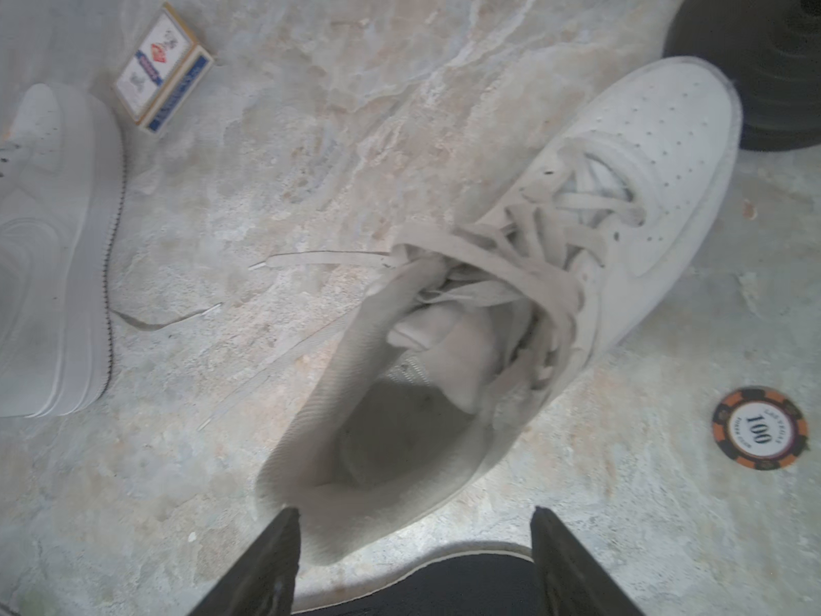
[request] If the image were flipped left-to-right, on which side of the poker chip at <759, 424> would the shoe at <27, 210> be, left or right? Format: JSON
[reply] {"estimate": "right"}
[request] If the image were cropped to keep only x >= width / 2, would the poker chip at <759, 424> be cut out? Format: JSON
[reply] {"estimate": "no"}
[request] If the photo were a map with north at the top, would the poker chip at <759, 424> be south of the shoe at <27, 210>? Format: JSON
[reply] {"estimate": "yes"}
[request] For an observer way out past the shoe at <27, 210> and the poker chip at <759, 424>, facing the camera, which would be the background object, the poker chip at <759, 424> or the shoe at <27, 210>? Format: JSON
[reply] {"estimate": "the poker chip"}
